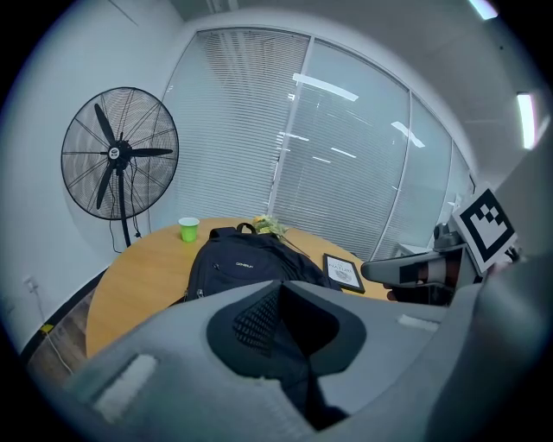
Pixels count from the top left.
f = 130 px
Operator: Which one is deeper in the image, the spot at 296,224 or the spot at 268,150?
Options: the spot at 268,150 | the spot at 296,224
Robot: the spot at 296,224
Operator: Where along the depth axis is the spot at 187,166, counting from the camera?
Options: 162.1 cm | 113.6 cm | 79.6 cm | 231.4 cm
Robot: 79.6 cm
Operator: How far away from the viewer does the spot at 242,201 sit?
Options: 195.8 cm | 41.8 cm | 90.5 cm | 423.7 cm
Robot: 90.5 cm
